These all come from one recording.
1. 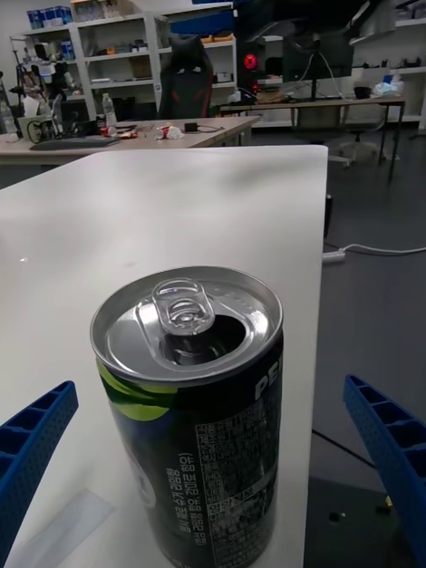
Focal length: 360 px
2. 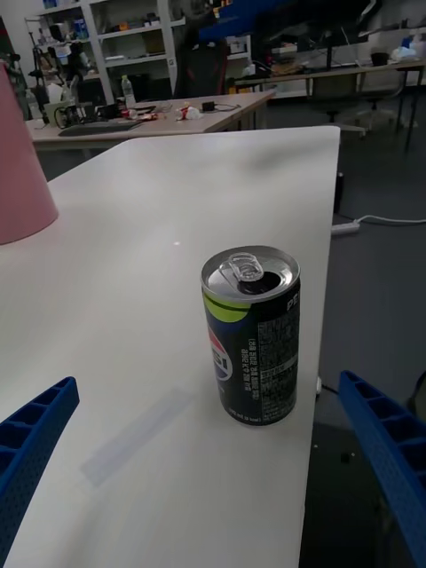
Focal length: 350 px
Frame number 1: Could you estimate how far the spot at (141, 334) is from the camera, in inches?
approx. 3.9 in
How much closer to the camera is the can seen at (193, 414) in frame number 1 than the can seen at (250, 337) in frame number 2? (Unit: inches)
3.6 in
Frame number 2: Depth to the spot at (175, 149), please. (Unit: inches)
approx. 34.0 in
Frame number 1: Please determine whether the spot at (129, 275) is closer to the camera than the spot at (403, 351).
yes
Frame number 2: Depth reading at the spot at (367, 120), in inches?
approx. 156.2 in
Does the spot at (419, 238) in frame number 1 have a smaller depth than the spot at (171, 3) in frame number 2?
yes
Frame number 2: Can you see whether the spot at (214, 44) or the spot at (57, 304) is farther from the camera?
the spot at (214, 44)
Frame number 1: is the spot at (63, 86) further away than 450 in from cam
no
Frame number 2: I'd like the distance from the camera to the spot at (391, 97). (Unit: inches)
approx. 138.5 in
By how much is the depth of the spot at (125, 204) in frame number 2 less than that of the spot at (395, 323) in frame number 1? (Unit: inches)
35.2 in
